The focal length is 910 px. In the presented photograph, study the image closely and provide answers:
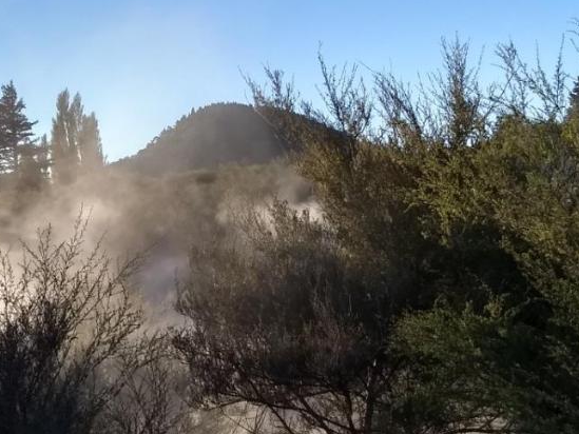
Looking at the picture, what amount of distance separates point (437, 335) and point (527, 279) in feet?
3.14

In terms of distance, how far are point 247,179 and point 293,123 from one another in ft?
41.2

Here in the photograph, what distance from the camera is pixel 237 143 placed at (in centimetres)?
5265

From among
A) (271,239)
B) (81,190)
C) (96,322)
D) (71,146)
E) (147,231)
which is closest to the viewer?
(96,322)

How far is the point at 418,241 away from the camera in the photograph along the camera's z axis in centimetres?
839

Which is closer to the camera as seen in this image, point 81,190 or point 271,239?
point 271,239

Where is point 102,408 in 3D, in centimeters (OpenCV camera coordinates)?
(-141, 145, 676)

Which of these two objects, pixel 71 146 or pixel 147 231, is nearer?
pixel 147 231

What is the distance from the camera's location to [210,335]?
8.47 meters

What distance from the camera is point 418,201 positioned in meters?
7.81

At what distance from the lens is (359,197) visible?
893cm

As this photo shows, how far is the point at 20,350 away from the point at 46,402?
1.66ft

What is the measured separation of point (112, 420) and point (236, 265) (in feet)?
7.96

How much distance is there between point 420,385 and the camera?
7757mm

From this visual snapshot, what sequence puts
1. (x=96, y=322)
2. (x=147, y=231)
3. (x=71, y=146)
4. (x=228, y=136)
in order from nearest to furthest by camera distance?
1. (x=96, y=322)
2. (x=147, y=231)
3. (x=71, y=146)
4. (x=228, y=136)

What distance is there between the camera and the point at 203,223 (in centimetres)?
1531

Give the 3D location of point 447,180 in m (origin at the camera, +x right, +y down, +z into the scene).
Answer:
(1.24, -0.28, 7.49)

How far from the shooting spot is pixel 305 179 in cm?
997

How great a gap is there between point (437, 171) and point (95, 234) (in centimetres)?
1731

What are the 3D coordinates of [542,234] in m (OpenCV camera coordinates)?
(1.49, 0.11, 5.65)

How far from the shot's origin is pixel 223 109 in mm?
57193

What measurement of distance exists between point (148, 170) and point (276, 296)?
4201cm

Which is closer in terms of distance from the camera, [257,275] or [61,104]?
[257,275]
